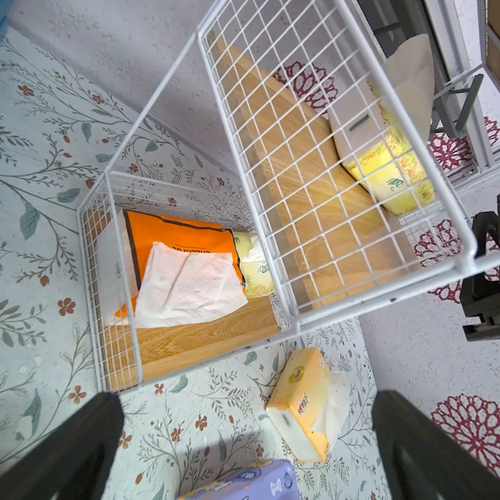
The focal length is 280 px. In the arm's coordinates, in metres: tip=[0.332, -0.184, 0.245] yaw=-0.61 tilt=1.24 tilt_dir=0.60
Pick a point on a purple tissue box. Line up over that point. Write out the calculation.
Purple tissue box: pixel (267, 480)
Going straight down, the gripper lands at: (46, 438)
Error right in the picture ≈ 0.207 m
Error up in the picture ≈ -0.031 m
Picture right, in the arm's axes = (cos(yaw), sin(yaw)) = (cos(-0.61), sin(-0.61)) = (0.820, -0.573)
Picture up, in the arm's axes = (-sin(yaw), cos(yaw)) = (0.573, 0.820)
Move = error right × picture right + error up × picture up = 0.207 × (0.820, -0.573) + (-0.031) × (0.573, 0.820) = (0.152, -0.144) m
Goal = tip + move = (0.332, -0.184) + (0.152, -0.144) = (0.484, -0.328) m
Distance to move = √(0.152² + (-0.144)²) = 0.209 m
Lined up already (within 0.02 m)? 0.209 ≥ 0.02, so no
